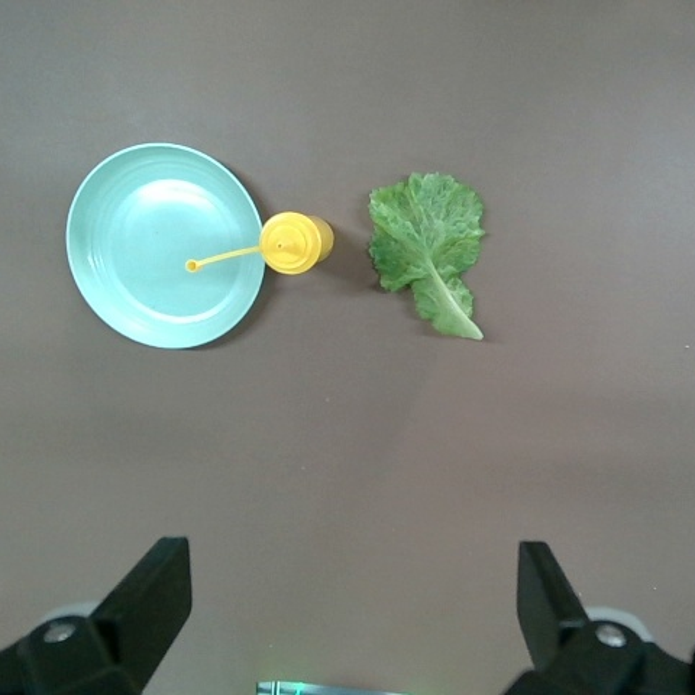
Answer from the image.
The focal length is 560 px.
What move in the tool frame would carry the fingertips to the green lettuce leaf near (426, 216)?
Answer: Move 4.4 cm right, 14.4 cm up and 40.1 cm forward.
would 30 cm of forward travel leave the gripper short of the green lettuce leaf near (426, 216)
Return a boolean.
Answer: true
